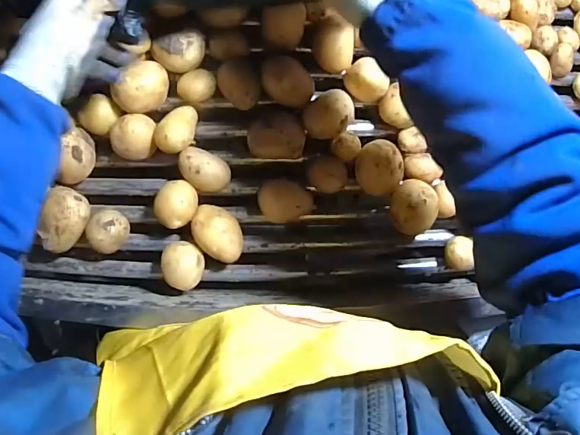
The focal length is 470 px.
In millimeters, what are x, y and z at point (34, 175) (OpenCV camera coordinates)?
(-178, -26, 293)

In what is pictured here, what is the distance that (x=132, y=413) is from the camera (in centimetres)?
19.9

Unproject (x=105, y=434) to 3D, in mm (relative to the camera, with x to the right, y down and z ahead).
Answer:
(-76, 100, 181)

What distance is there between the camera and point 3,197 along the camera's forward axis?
0.27m

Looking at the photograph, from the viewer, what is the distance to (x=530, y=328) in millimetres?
243

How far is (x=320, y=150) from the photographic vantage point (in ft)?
1.61

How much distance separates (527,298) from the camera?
0.27 m

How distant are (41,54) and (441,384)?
0.33 metres

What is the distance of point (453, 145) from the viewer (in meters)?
0.29

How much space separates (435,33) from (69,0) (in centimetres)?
27.7

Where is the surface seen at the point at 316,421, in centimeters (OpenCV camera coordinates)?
(1.3, 8.1, 17.3)

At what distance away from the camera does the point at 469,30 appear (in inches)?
10.40

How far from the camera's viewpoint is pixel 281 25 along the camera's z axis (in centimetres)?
45.4

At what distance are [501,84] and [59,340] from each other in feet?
3.03

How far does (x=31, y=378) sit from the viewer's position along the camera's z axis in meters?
0.19
